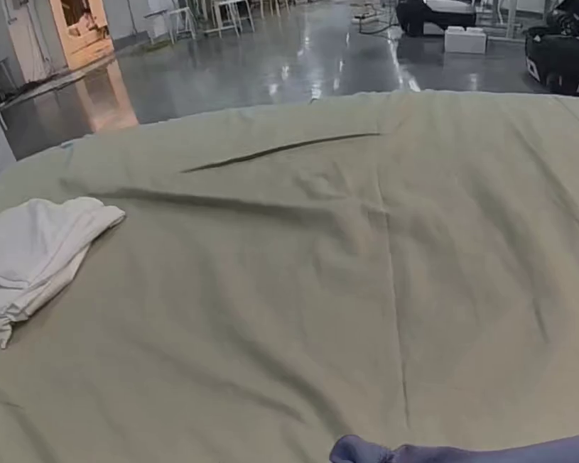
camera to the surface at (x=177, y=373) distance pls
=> 27.6 cm
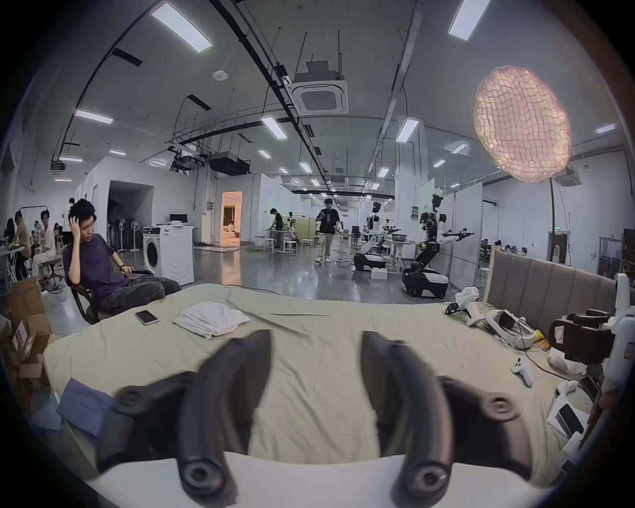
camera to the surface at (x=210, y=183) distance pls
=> 632.7 cm
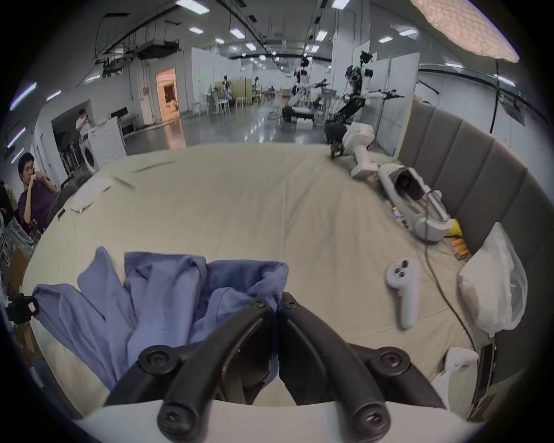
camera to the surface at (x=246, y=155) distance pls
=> 59.4 cm
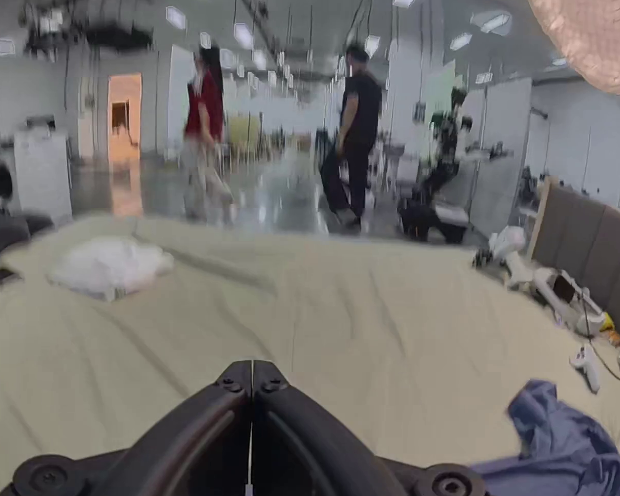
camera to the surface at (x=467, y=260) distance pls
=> 98.9 cm
